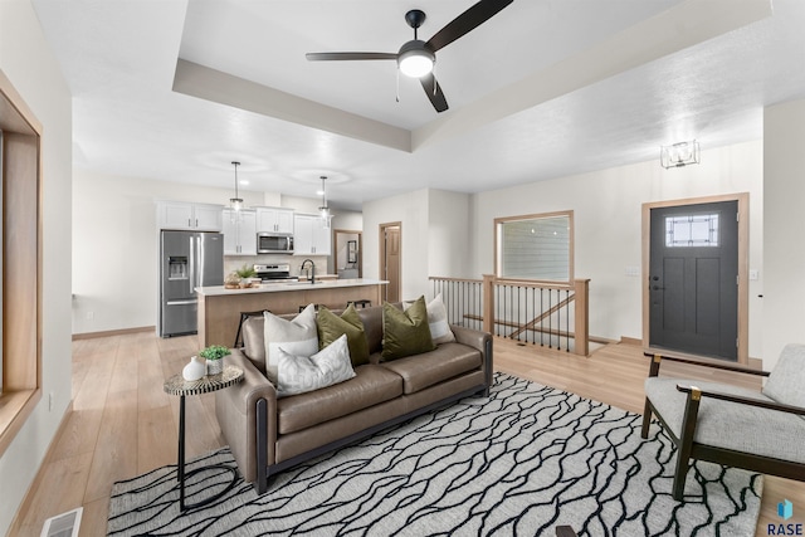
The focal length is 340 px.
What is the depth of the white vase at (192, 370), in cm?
185.3
